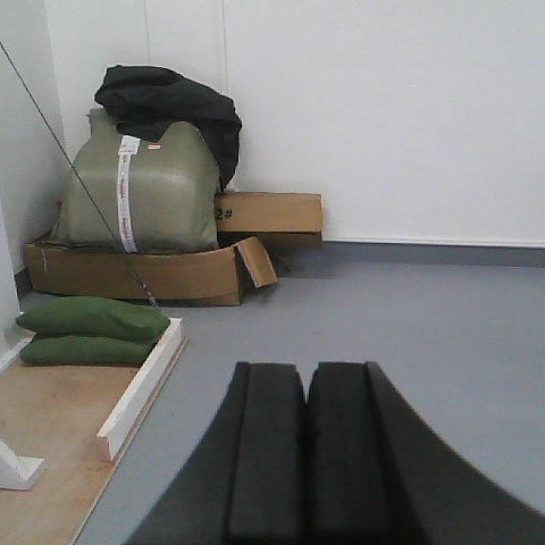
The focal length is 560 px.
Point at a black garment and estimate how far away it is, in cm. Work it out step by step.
Location: (149, 97)
Edges: (104, 76), (237, 150)
Span in the image = √((237 − 104)² + (150 − 76)²) = 152 px
True span ≈ 60.9 cm
Depth = focal length × true span ÷ span in the image = 560 × 60.9 ÷ 152 = 224.4 cm
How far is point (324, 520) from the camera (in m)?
0.087
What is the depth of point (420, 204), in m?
2.621
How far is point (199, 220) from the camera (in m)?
2.160
